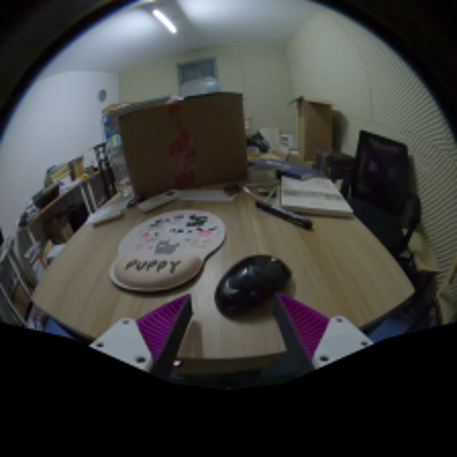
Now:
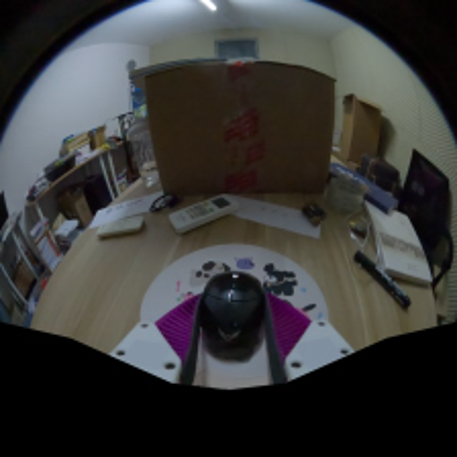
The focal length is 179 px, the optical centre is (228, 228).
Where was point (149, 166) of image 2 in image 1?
[125, 181]
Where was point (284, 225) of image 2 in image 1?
[209, 198]
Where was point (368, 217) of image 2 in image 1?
[280, 185]
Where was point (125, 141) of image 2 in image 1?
[101, 171]
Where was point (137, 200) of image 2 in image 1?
[117, 204]
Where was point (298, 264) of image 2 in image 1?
[212, 213]
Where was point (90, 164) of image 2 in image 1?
[72, 193]
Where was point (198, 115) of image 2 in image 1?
[152, 140]
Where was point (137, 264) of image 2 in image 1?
[118, 230]
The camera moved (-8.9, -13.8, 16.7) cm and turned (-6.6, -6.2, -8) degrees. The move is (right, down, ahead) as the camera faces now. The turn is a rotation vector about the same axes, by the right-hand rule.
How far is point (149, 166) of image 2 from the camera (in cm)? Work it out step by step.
In image 1: (125, 181)
Lens distortion: too large to triangulate
Depth ≈ 47.6 cm
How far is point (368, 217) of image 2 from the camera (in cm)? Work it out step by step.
In image 1: (280, 185)
Lens distortion: too large to triangulate
Depth ≈ 31.5 cm
